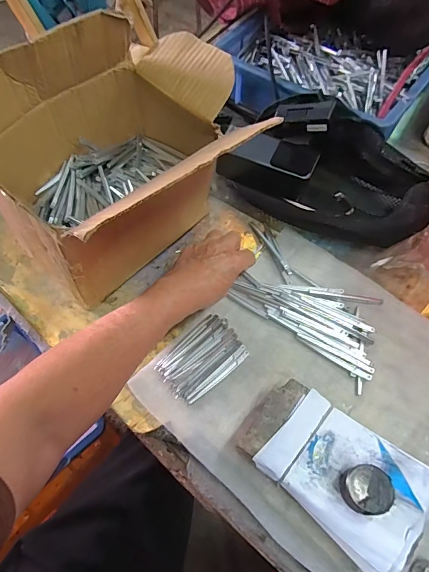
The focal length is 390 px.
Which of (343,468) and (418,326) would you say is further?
(418,326)

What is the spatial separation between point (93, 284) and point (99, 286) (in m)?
0.01

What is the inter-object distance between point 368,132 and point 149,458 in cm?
49.0

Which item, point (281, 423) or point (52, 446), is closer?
point (52, 446)

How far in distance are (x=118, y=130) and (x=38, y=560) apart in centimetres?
50.3

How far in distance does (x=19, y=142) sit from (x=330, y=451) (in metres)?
0.45

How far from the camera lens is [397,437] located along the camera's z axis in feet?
1.34

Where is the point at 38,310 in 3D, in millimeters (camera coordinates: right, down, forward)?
(-216, 31, 452)

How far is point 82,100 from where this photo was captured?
17.64 inches

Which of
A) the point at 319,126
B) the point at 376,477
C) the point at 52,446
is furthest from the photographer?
the point at 319,126

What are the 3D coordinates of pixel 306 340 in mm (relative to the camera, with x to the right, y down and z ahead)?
(103, 64, 456)

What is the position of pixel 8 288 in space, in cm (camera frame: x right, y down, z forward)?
(-25.9, 0.4, 46.2)

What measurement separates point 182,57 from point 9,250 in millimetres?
317

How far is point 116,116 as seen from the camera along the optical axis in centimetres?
48.7

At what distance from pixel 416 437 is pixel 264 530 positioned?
0.18 metres

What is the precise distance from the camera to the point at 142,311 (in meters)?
0.36

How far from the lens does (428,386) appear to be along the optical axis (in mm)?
439

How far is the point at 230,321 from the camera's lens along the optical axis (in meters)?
0.47

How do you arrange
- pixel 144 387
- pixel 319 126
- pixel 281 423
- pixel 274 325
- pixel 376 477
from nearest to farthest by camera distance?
1. pixel 376 477
2. pixel 281 423
3. pixel 144 387
4. pixel 274 325
5. pixel 319 126

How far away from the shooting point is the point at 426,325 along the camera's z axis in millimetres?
475

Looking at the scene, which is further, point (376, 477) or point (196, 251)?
point (196, 251)

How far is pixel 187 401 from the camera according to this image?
0.41 metres

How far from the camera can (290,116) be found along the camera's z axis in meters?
0.54
